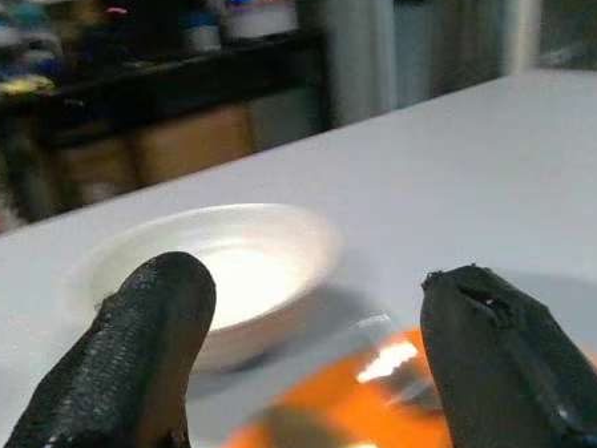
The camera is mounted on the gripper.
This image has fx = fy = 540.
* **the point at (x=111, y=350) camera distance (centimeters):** 6.6
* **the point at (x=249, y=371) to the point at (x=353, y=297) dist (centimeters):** 10.0
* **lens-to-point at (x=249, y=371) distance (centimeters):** 32.8
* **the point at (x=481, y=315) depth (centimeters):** 7.9
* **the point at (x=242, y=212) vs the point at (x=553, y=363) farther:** point at (x=242, y=212)
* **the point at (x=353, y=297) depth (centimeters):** 39.0
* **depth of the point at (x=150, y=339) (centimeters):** 6.9
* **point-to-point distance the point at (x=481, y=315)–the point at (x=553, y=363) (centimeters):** 1.3
